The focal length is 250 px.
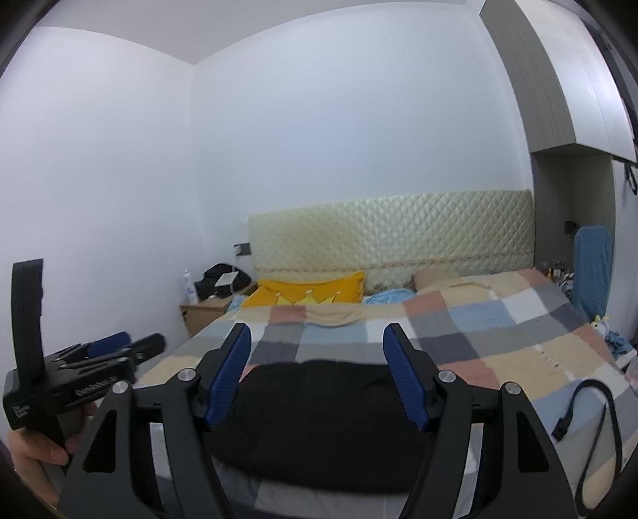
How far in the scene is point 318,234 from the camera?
4.545 ft

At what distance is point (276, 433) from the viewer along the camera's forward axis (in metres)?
0.378

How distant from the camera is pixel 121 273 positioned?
105.6 cm

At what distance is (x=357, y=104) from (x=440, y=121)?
50.1 cm

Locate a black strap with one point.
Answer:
[618, 434]

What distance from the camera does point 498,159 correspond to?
3.423ft

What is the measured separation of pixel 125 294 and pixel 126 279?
0.086 meters

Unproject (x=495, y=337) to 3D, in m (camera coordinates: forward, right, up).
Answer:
(0.680, 0.645, -0.267)

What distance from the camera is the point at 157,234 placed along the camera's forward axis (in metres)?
1.319

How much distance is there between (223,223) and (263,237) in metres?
0.418

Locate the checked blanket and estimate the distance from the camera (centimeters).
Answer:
(518, 343), 59.7 centimeters

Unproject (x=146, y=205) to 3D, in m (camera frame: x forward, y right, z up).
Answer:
(1.229, -1.048, 0.353)

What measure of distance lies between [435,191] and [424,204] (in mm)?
138

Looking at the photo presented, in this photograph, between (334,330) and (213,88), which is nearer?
(334,330)

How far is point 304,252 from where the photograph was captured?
1427 millimetres

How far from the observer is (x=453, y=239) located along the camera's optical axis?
3.789 feet

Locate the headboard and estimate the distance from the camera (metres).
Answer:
[395,236], 1.260 metres

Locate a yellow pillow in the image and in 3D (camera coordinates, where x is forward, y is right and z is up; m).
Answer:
[311, 294], at (1.247, -0.023, -0.158)

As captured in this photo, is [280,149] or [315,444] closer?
[315,444]

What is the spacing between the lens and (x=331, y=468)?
0.318 m

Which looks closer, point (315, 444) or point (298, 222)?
point (315, 444)
